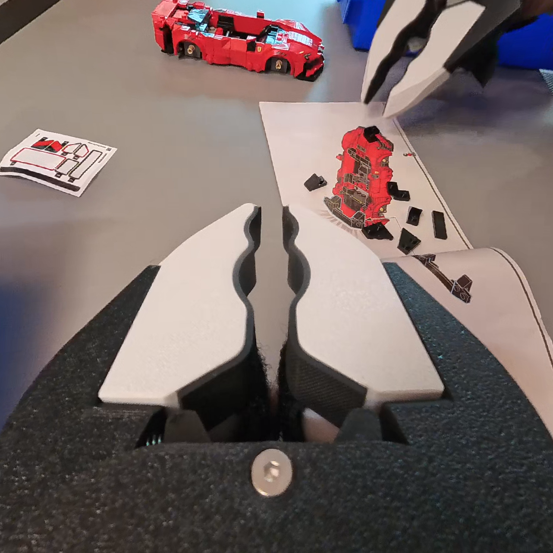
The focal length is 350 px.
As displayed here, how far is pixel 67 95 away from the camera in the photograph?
27.7 centimetres

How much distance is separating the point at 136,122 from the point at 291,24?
19.6 centimetres

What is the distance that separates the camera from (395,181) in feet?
0.883

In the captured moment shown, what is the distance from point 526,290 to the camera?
0.204 m

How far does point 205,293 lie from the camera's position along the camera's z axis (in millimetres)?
87

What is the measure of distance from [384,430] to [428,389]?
0.036ft

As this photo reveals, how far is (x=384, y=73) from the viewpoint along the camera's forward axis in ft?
0.878

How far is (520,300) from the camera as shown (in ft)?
0.662

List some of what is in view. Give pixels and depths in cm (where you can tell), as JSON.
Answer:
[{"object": "sticker sheet", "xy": [55, 161], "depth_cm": 23.8}, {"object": "half-built red car", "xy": [237, 38]}, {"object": "grey table", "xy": [136, 103], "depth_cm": 28.1}]

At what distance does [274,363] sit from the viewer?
0.634 feet

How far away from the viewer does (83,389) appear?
6.8 cm

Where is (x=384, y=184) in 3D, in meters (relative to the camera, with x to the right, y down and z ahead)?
(0.084, -0.075, 0.266)

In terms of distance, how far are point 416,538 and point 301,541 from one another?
1.4cm

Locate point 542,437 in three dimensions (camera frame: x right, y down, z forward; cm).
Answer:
(4.3, 2.5, 6.2)

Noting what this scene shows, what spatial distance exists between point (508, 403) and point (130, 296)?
82 mm
